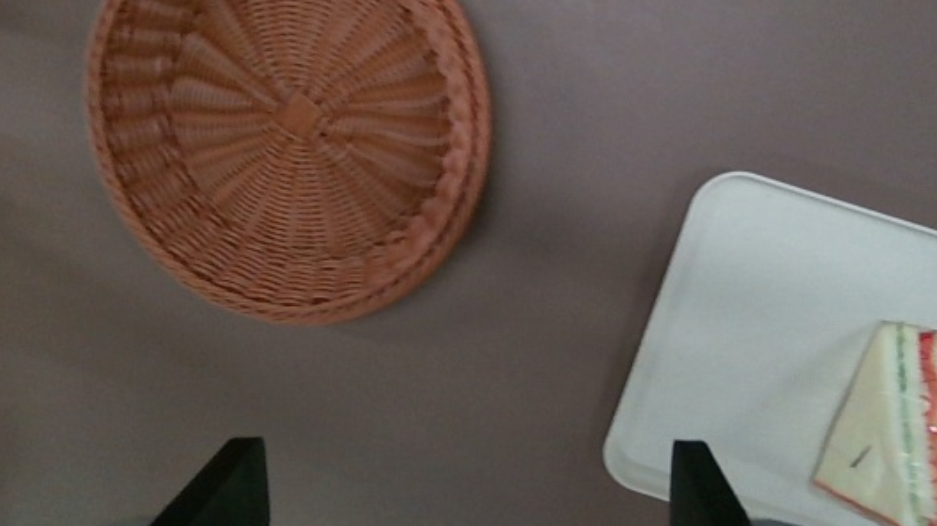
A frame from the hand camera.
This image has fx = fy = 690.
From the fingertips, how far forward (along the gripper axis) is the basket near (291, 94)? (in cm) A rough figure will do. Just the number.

36

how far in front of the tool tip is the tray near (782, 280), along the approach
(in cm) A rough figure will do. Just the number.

34

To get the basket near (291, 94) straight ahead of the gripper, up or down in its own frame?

up

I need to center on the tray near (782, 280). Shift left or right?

right

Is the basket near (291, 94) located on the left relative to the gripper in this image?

Yes.

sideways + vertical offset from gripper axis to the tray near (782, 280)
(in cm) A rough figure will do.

20 right, 4 down

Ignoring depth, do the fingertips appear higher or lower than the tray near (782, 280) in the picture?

Lower.

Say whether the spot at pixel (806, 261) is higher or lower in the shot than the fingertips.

Higher.

